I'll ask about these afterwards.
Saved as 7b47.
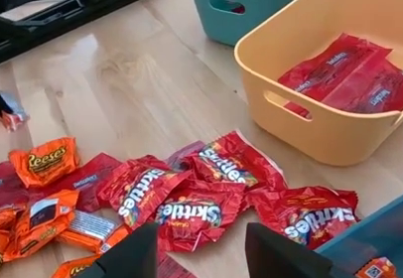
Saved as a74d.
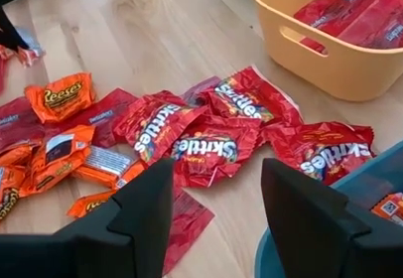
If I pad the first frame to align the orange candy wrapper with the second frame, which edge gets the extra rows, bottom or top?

bottom

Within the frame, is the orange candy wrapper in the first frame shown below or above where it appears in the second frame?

below

